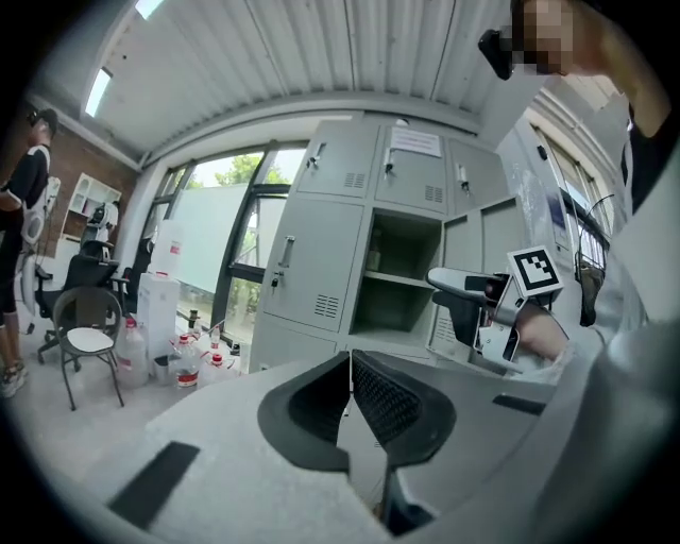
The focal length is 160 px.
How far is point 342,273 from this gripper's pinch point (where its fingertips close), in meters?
0.386

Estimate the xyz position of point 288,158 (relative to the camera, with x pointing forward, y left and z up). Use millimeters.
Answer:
(1520, 617, 1261)

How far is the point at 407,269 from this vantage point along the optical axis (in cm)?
82.8

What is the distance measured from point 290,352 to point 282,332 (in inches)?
2.79

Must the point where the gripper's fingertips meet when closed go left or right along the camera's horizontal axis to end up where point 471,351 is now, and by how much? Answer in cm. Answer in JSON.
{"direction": "right", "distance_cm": 29.2}

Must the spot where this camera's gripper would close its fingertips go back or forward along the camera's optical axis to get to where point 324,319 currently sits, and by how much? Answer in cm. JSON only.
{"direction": "forward", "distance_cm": 36.8}

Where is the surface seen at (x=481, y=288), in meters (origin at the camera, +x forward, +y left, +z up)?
(0.172, -0.179, -0.021)

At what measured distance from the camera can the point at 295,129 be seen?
132.3cm

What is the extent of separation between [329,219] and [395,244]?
465 millimetres

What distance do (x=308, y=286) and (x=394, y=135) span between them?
71.0cm

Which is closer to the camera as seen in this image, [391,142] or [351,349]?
[351,349]

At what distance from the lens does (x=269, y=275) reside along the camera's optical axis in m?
0.514

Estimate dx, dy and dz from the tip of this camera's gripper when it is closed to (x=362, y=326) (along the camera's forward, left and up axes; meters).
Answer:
(0.524, -0.068, -0.169)

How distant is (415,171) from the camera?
518 mm

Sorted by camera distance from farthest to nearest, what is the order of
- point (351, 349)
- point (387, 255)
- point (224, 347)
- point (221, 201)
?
point (221, 201), point (224, 347), point (387, 255), point (351, 349)

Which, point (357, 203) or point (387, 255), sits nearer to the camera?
point (357, 203)

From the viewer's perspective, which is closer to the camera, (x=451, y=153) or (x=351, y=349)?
(x=351, y=349)

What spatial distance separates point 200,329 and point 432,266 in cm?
175.4

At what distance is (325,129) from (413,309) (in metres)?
0.911

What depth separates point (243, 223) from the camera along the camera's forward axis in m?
1.424

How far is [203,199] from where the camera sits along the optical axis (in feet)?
5.291

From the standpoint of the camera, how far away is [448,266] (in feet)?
1.452

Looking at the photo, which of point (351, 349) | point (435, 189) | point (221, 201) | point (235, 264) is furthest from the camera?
point (221, 201)

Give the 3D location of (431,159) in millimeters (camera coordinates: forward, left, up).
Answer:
(519, -350, 448)

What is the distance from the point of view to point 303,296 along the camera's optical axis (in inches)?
19.44

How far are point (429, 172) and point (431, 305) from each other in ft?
1.622

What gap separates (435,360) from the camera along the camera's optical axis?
0.422m
